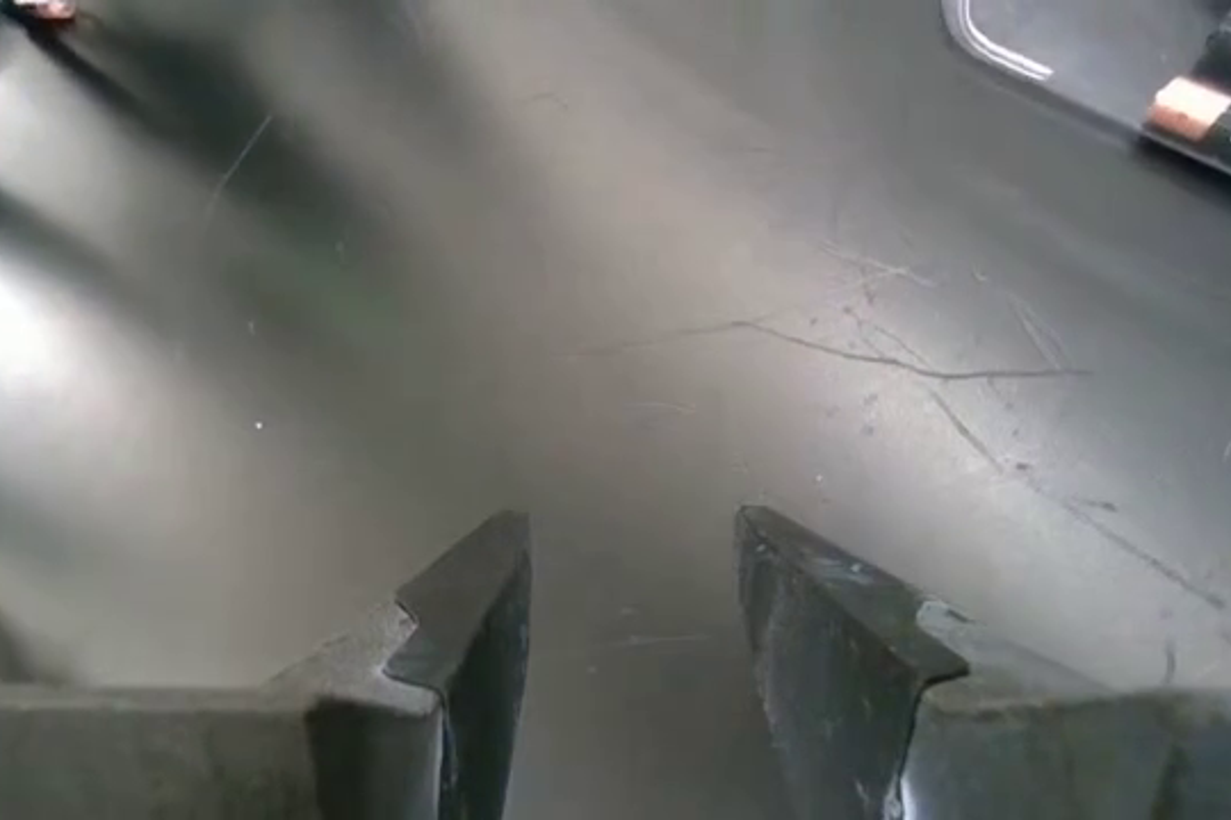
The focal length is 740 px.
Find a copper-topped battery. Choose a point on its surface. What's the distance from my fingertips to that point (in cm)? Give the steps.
Where the fingertips would meet: pixel (622, 541), depth: about 10.9 cm
Copper-topped battery: pixel (1191, 103), depth: about 17.4 cm
Forward = object depth - fingertip depth = 17.4 - 10.9 = 6.5 cm
Right of the fingertips: about 14.1 cm
Down from the fingertips: about -9.2 cm
Total distance = sqrt(forward^2 + right^2 + down^2) = sqrt(6.5^2 + 14.1^2 + (-9.2)^2) = 18.0 cm
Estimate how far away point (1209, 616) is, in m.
0.149
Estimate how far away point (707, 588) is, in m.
0.189
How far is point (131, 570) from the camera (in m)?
0.268
